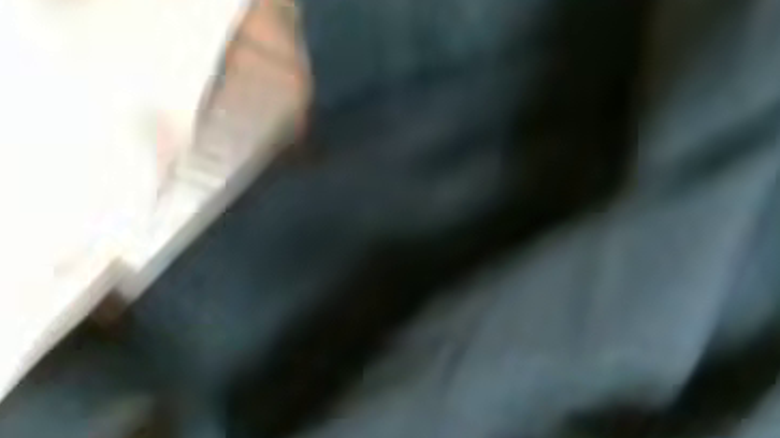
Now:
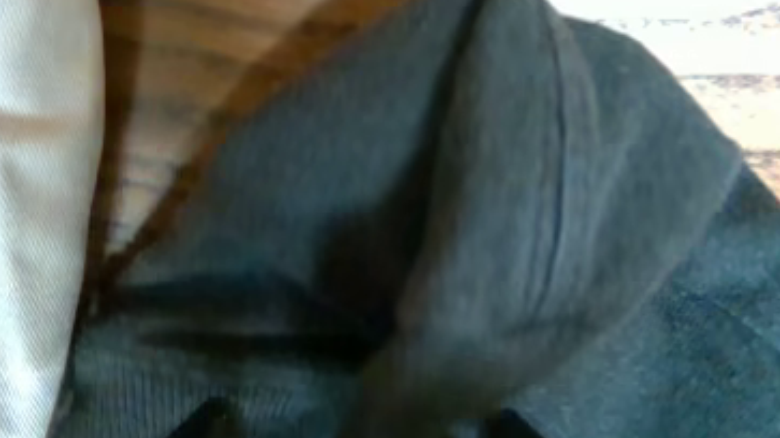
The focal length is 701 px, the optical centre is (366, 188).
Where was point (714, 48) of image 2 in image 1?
out of view
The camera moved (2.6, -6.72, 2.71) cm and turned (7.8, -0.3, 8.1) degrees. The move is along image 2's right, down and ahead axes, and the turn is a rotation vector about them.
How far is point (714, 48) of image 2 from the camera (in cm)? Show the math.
In image 1: out of view, so can't triangulate
Estimated depth ≈ 10.3 cm
